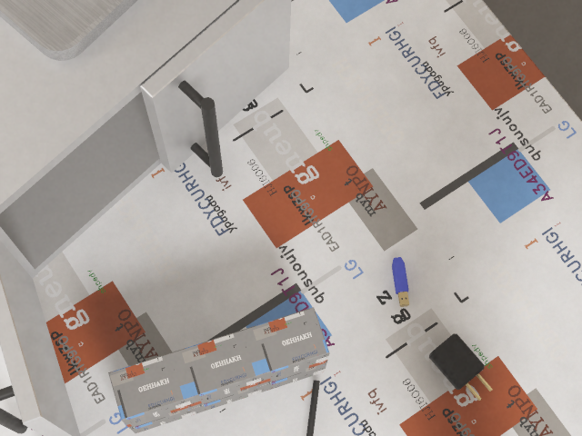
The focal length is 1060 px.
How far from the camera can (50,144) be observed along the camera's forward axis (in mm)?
796

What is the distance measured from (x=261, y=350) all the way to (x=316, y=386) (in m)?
0.095

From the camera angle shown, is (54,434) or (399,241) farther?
(399,241)

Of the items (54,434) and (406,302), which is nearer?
(54,434)

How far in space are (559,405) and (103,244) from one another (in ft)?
1.390

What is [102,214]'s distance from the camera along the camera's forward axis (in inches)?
37.55

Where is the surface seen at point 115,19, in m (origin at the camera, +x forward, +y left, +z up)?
(0.827, 0.137, 0.155)

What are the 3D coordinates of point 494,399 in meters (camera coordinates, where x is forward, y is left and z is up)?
(0.910, -0.175, -0.156)

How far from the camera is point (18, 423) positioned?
85.6cm

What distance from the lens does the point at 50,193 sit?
94.8cm

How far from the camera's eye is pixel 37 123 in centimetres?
80.1

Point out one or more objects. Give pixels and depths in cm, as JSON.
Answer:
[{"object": "plug", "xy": [400, 281], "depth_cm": 93.0}]

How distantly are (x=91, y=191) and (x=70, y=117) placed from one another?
0.511 ft

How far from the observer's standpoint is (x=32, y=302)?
88.0 centimetres

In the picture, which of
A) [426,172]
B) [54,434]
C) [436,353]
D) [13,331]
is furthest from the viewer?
[426,172]

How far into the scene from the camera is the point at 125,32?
32.52 inches

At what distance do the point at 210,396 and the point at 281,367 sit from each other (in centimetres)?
6.3

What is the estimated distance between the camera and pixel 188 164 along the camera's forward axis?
0.972 metres
